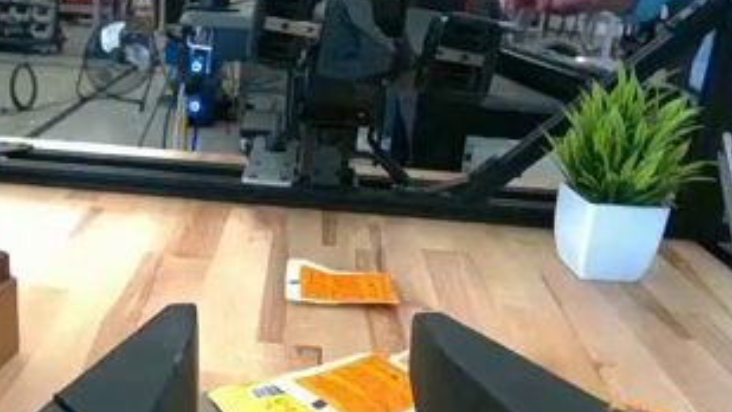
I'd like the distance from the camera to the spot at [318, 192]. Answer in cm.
71.2cm

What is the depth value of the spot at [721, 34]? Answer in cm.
71.8cm

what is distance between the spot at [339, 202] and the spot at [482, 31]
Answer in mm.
200mm

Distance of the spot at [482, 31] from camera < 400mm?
No

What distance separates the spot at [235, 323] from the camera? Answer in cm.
48.4cm

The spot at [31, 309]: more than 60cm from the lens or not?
No

